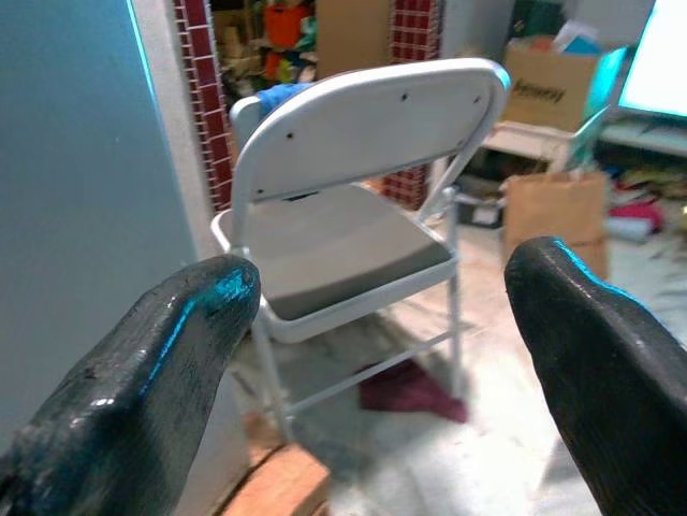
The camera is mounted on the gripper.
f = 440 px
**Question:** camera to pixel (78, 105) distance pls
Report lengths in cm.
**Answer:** about 32.5cm

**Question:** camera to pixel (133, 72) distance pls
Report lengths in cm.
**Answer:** about 35.5cm

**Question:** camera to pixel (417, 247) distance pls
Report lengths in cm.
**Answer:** about 88.0cm

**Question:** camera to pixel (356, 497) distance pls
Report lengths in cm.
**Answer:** about 88.8cm

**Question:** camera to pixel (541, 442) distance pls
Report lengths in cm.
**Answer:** about 100.2cm

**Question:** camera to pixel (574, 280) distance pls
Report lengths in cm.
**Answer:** about 7.9cm

